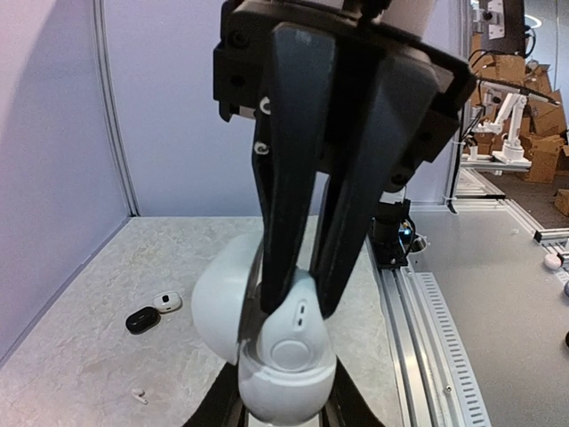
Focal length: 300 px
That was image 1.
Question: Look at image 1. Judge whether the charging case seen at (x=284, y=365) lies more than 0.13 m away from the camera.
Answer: No

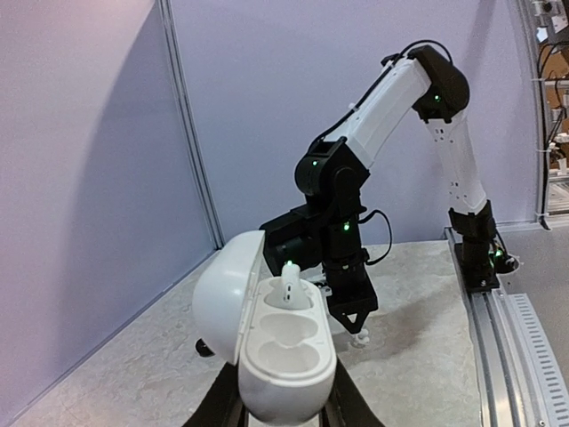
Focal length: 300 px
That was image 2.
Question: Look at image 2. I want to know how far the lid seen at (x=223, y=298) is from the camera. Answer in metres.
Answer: 0.076 m

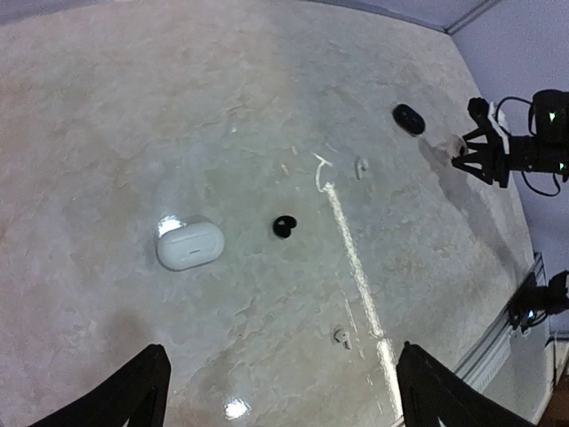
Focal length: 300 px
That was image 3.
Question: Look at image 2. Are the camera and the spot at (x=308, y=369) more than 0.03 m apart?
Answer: Yes

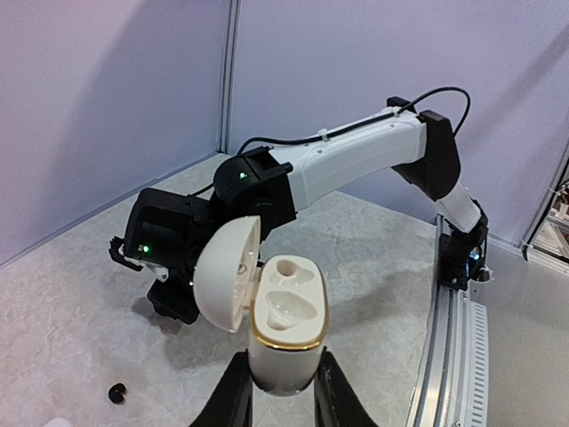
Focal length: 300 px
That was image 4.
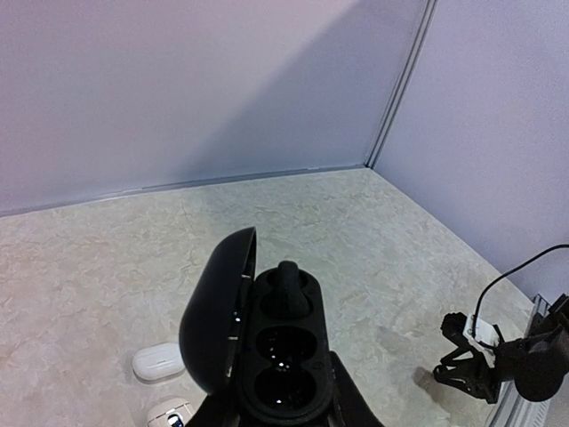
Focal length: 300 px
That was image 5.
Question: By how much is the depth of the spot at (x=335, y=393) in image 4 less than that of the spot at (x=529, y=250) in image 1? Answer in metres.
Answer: 0.524 m

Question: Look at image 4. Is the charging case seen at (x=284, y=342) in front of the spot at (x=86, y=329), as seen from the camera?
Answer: Yes

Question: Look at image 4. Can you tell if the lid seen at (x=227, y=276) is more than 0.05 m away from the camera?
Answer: Yes

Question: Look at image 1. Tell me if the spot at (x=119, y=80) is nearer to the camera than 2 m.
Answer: Yes

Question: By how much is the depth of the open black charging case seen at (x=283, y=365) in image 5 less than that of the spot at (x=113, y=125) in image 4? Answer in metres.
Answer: 0.536 m

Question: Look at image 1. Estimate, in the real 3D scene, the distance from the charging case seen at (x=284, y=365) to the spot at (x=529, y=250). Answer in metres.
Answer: 0.832 m

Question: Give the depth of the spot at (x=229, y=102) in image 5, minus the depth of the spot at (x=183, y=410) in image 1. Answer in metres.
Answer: 0.267 m

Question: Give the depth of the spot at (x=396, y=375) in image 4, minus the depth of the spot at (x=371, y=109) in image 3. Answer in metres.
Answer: -0.086 m

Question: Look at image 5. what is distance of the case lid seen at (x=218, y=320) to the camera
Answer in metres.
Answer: 0.063 m

